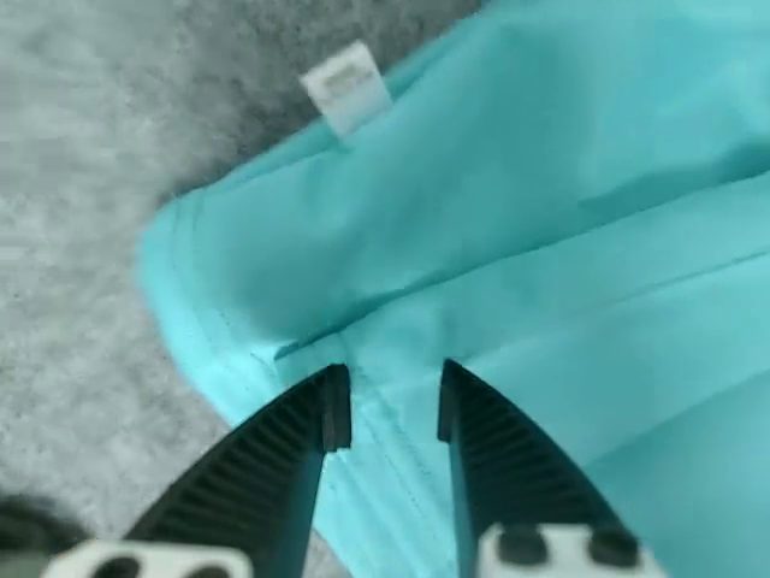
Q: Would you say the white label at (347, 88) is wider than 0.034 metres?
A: no
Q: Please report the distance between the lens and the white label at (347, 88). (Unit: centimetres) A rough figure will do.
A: 13 centimetres
